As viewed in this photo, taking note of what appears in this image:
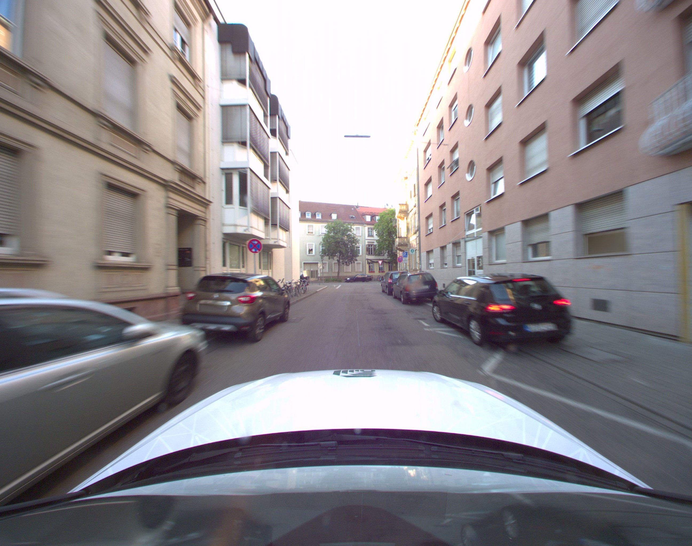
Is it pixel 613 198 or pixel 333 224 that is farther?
pixel 333 224

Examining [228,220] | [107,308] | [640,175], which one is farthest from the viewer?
[228,220]

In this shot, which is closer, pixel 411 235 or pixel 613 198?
pixel 613 198

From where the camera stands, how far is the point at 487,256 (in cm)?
1130

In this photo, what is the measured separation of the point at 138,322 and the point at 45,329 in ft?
2.36

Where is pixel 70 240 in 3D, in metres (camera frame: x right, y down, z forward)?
(-5.90, -0.64, 5.45)

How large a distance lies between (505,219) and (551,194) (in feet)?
7.77

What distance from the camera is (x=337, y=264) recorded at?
2122 inches

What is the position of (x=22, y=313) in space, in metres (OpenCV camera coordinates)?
(-2.23, 0.28, 1.76)

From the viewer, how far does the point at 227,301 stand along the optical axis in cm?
573

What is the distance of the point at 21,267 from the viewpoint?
4638 mm

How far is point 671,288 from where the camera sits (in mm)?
4769

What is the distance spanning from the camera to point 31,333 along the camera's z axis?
5.81 feet

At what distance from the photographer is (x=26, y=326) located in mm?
1759

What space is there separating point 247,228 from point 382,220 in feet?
139

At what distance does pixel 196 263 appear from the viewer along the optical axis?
9919 millimetres

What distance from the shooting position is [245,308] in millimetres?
5743

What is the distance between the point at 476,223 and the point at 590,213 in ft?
24.0

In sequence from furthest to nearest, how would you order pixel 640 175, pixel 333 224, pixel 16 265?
pixel 333 224 > pixel 640 175 > pixel 16 265

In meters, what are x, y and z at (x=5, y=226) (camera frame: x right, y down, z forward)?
(-6.10, -0.79, 4.58)

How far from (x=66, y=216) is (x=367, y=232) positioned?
52414 millimetres

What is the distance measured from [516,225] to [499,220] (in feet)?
3.73

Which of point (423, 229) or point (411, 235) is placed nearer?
point (423, 229)
